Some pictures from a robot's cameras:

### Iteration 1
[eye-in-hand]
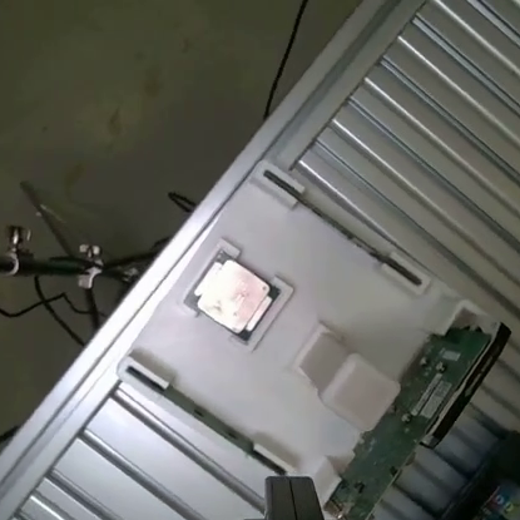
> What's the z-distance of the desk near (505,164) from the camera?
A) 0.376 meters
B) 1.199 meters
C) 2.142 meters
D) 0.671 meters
A

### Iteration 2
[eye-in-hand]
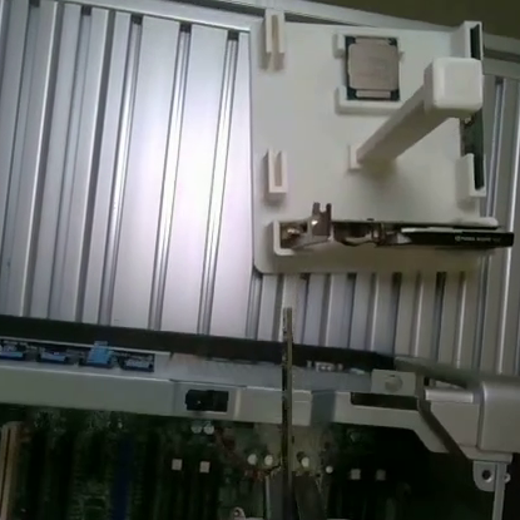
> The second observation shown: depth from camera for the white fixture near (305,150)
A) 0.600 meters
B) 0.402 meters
B
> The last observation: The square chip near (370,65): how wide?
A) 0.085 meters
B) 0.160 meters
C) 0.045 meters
C
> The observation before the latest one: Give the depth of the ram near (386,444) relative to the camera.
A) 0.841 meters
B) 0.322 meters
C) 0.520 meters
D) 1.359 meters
B
